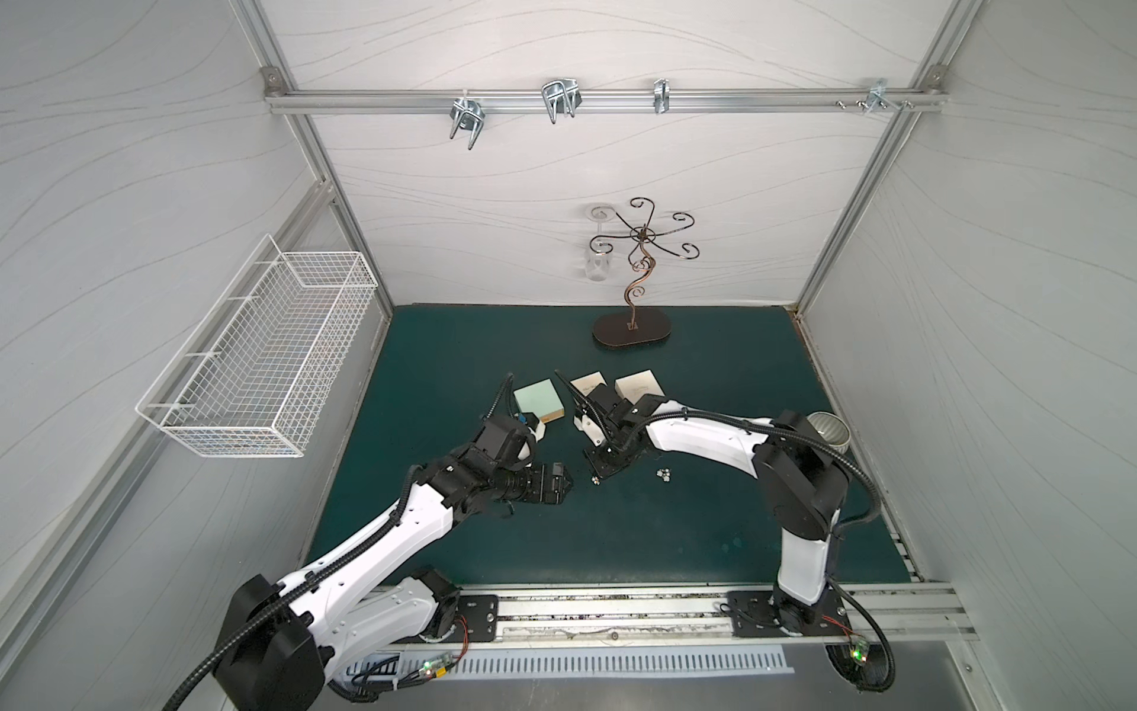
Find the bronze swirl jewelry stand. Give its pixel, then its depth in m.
(644, 251), 0.988 m
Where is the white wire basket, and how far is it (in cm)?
(310, 313), 78.2 cm
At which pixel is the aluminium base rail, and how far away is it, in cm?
(869, 614), 72.7 cm
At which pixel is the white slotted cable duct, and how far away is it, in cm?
(757, 662), 71.7 cm
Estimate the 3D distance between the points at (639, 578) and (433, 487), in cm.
45.9
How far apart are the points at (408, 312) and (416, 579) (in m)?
0.78
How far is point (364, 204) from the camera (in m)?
1.02
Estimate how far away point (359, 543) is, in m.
0.46
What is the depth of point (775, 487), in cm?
48.7
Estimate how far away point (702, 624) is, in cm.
74.5
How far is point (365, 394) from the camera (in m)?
1.05
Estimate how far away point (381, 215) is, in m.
1.04
